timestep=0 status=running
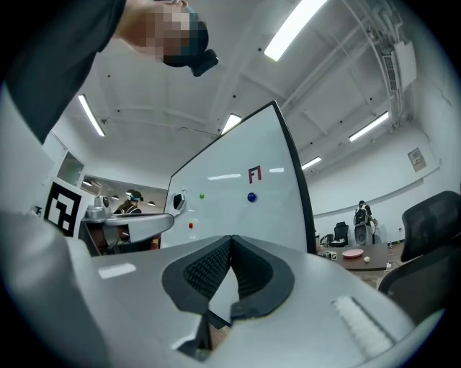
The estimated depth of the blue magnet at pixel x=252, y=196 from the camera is 13 inches.
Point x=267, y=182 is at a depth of 13 inches.
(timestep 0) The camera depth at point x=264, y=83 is 63 inches.
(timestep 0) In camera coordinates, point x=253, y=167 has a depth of 15 inches.
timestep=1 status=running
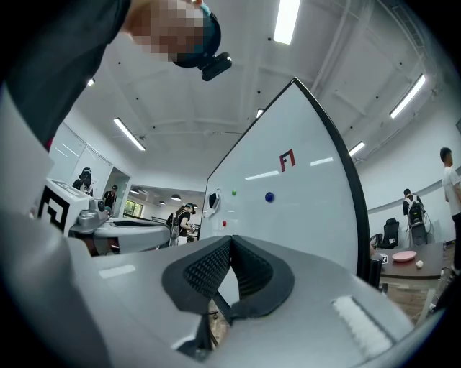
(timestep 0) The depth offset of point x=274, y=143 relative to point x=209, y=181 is -8 inches.
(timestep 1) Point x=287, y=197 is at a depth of 10 inches.
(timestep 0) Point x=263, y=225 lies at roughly 12 inches from the camera.
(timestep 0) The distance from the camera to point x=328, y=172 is 129 inches.
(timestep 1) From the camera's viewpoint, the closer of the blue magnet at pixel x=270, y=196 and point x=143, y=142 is the blue magnet at pixel x=270, y=196.
